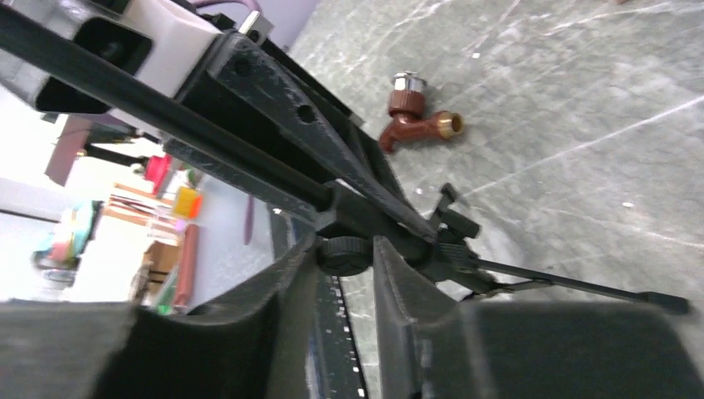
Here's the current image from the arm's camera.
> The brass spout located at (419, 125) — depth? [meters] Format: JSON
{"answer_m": 0.345}
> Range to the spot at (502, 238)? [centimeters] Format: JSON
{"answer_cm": 26.8}
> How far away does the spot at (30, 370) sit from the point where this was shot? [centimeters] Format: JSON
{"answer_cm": 3.0}
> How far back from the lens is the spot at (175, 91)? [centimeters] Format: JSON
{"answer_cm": 16.2}
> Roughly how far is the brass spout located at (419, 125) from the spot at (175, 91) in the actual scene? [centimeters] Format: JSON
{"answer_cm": 23.2}
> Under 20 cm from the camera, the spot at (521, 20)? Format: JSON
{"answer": false}
